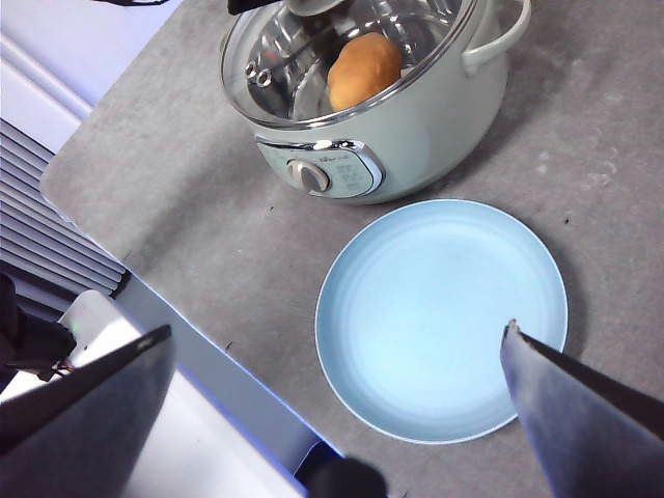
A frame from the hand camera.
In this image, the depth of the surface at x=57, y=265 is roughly 1508mm.
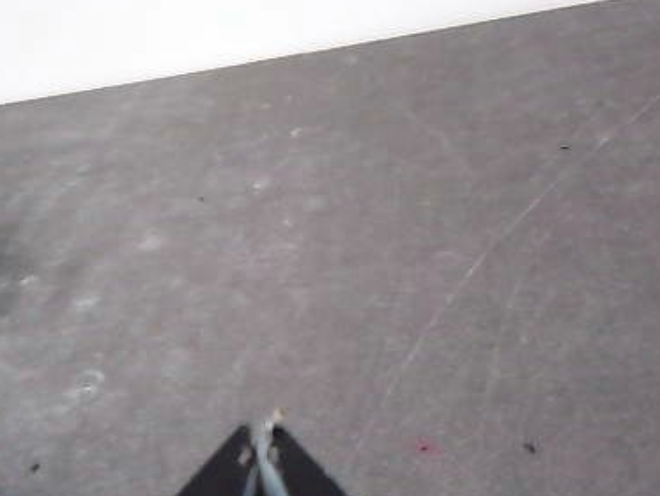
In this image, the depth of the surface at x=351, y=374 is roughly 339mm.
